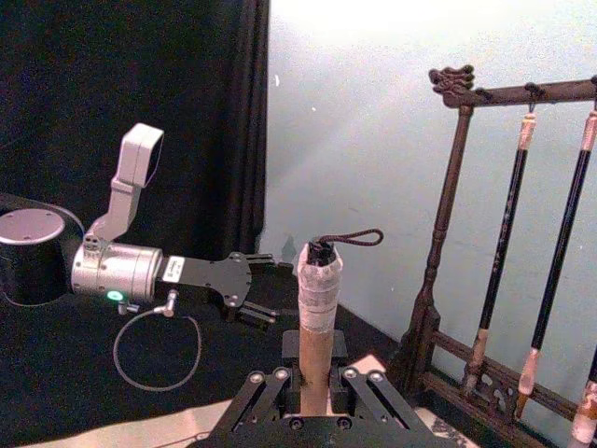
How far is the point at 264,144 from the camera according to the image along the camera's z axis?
0.95 m

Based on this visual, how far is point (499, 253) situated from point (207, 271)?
0.912 feet

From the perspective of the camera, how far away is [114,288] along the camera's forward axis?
35.5 cm

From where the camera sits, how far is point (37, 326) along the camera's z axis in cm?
51.5

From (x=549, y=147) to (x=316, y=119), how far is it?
461 mm

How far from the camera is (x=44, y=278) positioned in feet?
1.10

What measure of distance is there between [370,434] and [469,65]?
0.35 meters

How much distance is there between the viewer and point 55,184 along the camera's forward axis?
2.578ft

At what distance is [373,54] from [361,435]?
25.06 inches

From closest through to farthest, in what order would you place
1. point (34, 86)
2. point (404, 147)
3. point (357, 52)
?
point (404, 147) < point (357, 52) < point (34, 86)

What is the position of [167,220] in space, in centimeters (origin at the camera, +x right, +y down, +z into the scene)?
(-31.8, -0.9, 90.6)

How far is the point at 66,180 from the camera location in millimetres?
794

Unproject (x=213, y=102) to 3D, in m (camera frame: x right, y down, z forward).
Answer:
(-0.206, -0.303, 0.908)

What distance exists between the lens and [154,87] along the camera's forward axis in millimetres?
841

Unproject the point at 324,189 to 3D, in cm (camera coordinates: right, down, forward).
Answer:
(5.6, -7.0, 74.7)

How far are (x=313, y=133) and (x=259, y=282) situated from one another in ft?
1.10

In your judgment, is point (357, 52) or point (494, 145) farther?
point (357, 52)

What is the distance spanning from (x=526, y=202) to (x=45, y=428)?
0.54 meters

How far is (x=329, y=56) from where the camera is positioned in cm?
72.3

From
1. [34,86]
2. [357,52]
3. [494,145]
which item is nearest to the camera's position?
[494,145]

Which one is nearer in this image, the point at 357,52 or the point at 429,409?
the point at 429,409

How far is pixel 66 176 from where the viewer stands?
2.600 feet

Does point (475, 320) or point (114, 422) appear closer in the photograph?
point (114, 422)
